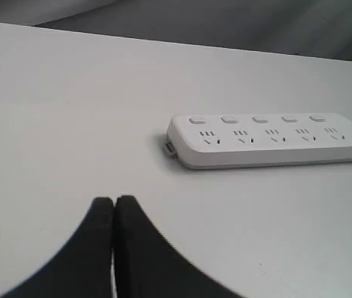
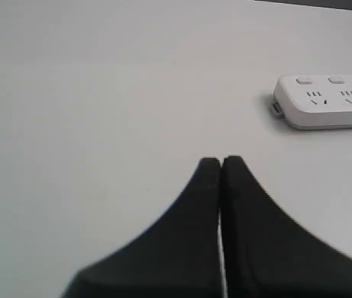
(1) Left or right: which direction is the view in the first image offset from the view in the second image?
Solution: right
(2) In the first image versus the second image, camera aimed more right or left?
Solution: right
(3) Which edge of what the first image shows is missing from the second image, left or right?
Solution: right
